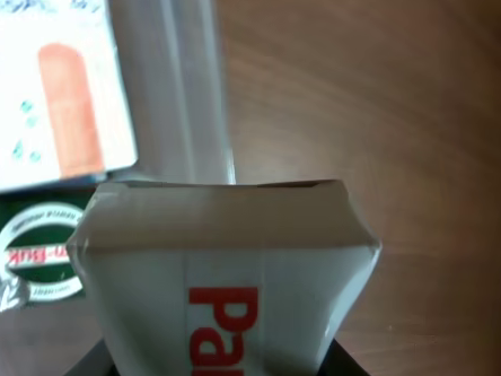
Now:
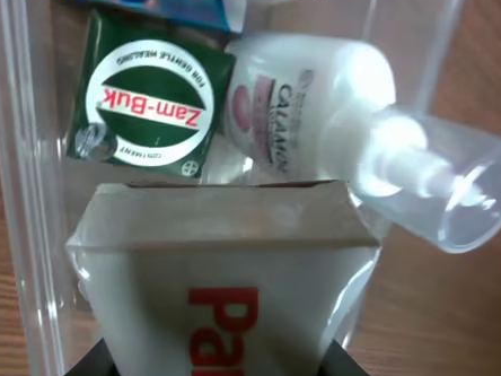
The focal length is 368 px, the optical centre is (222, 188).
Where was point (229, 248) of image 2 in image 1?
on the gripper
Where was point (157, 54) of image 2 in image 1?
[44, 214]
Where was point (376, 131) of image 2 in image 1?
hidden
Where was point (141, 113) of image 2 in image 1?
[43, 261]
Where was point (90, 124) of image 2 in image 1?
[3, 282]
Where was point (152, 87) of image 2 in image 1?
[46, 238]
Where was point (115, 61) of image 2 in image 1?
[11, 230]
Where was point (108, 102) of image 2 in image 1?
[13, 261]
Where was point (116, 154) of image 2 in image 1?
[31, 297]
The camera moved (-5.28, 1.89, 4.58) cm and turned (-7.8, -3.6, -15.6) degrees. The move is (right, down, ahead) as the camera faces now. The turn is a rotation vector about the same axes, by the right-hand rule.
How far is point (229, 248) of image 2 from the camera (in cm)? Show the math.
Match in image 1: it moves with the camera, so can't triangulate
Depth by eye ≈ 5.9 cm
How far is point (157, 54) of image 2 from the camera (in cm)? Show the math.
Match in image 1: (44, 214)
Lens distortion: small
Without the rotation = (44, 214) rotated by (7.8, 3.6, 15.6) degrees = (76, 120)
Parallax in x = 76 - 157 = -81 px
Pixels from centre = 76 - 222 = -146 px
Depth = (focal length · move right - pixels from centre · move ahead) / parallax = (368 · (-5.28) - (-146) · 4.58) / (-81) = (-1943.04 - (-668.68)) / (-81) = -1274.36 / (-81) = 15.7 cm
